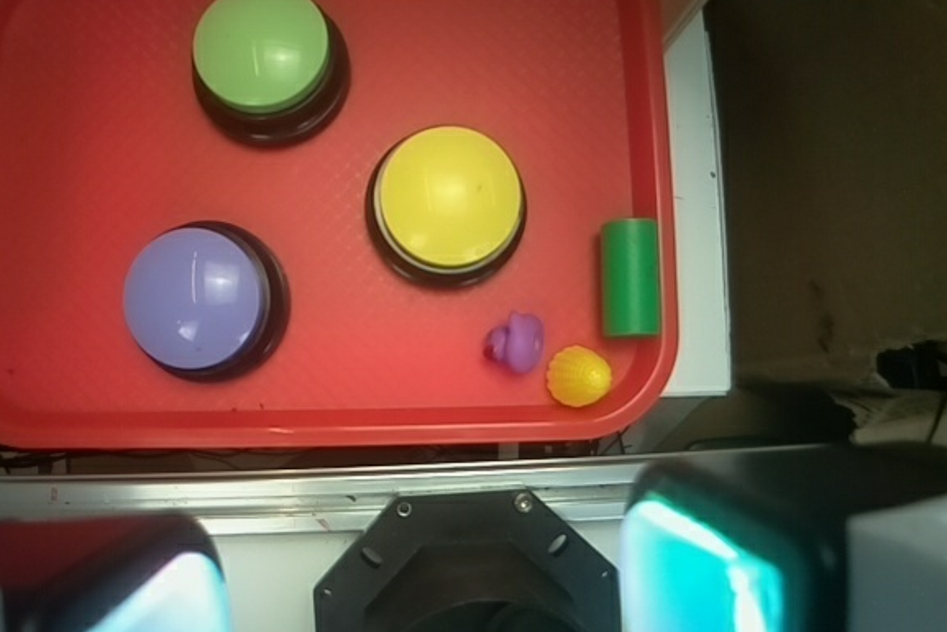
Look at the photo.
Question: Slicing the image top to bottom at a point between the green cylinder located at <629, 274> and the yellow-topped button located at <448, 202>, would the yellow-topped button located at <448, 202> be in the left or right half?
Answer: Left

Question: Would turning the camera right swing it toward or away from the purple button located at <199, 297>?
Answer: Away from

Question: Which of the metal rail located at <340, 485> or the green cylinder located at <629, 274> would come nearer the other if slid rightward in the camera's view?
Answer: The metal rail

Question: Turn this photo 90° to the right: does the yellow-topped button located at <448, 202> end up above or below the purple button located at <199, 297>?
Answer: Below

